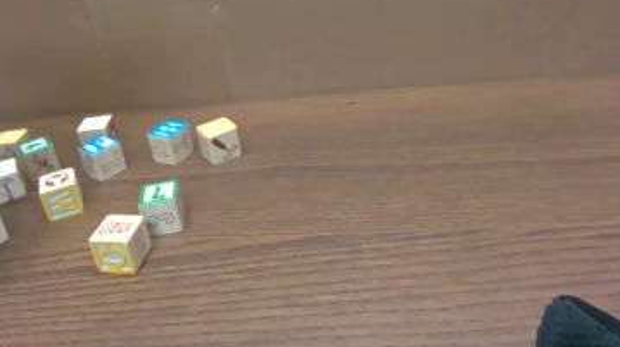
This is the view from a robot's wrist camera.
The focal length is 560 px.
How much further along its pointing direction must the tool tip go to reach the level of the yellow cube at [59, 189]? Approx. 0.330 metres.
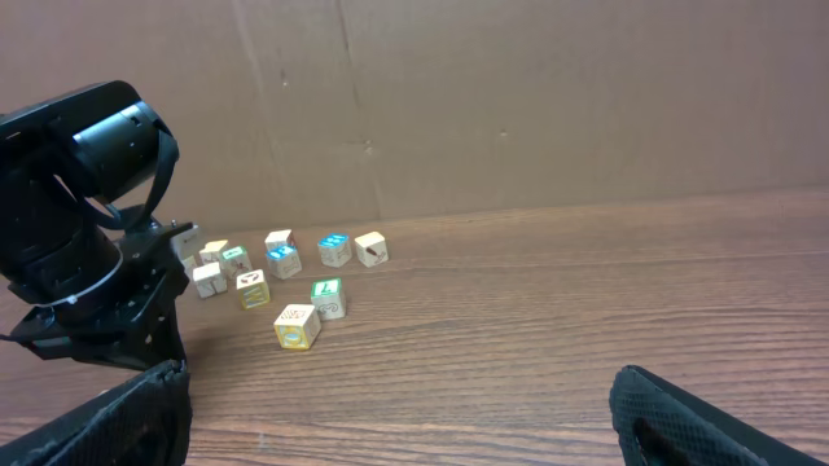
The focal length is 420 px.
How much further along its pointing direction must the tool tip go to reach the level of the yellow cube at [298, 325]? Approx. 0.245 metres.
